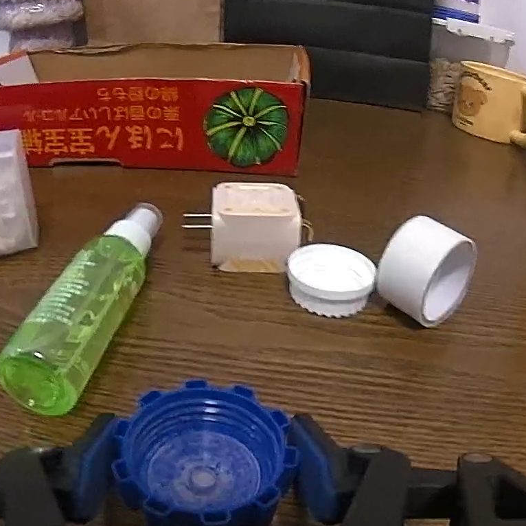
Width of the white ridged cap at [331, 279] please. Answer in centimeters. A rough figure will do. Side to side, the width of the white ridged cap at [331, 279] is about 4 centimeters.
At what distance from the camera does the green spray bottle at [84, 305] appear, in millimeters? The depth of the green spray bottle at [84, 305] is 187 millimeters.
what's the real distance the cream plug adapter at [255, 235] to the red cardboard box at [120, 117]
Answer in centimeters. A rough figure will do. Taking depth into account, the cream plug adapter at [255, 235] and the red cardboard box at [120, 117] are 17 centimeters apart.
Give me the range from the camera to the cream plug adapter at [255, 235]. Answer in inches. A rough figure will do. From the lens, the cream plug adapter at [255, 235] is about 10 inches away.
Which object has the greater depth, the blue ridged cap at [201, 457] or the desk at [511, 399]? In terms of distance to the camera, between the blue ridged cap at [201, 457] and the desk at [511, 399] the larger belongs to the desk.
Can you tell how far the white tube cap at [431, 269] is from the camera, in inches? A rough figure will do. In camera coordinates, the white tube cap at [431, 269] has a depth of 8 inches.
